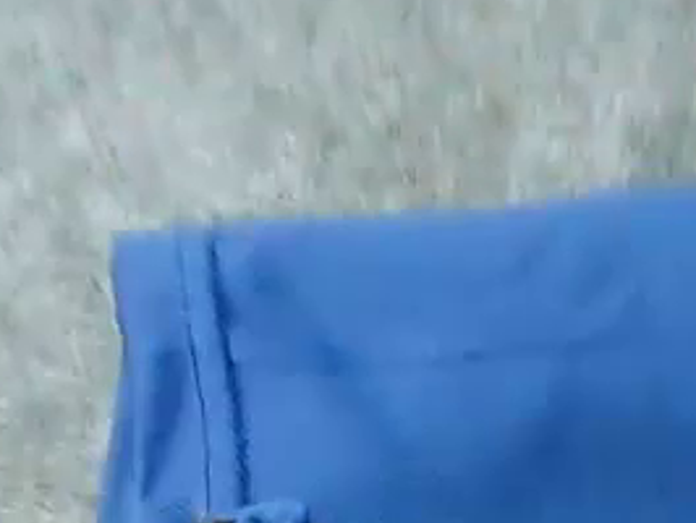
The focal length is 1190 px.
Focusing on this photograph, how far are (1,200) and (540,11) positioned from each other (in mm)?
104

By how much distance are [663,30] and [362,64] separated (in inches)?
2.04

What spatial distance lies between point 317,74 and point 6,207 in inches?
2.49

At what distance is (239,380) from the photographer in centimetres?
18.7

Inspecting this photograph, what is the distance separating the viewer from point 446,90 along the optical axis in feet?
0.70

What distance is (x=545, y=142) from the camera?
0.21 metres

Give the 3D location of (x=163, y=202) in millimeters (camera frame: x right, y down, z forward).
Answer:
(-34, -11, 218)

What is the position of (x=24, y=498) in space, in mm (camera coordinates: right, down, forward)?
(-57, 42, 207)

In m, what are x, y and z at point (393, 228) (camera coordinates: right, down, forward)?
(0.007, -0.005, 0.195)

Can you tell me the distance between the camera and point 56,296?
21.6 cm

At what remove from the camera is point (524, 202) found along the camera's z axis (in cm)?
20.4

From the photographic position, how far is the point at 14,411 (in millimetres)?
212

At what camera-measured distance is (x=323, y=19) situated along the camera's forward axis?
0.22 metres

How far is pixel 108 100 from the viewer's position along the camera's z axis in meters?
0.23

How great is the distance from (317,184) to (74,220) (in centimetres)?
4.6

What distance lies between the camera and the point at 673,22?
0.691 ft
